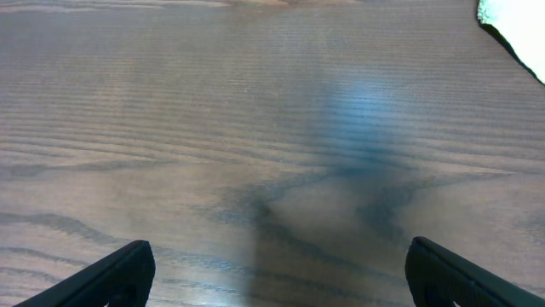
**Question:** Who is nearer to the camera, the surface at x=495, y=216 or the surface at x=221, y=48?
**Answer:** The surface at x=495, y=216.

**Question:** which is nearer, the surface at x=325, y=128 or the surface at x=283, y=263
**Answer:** The surface at x=283, y=263.

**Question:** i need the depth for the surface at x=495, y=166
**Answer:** 0.196 metres.

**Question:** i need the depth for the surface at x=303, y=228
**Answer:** 0.190 metres.

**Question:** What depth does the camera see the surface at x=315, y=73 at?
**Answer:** 0.243 metres.

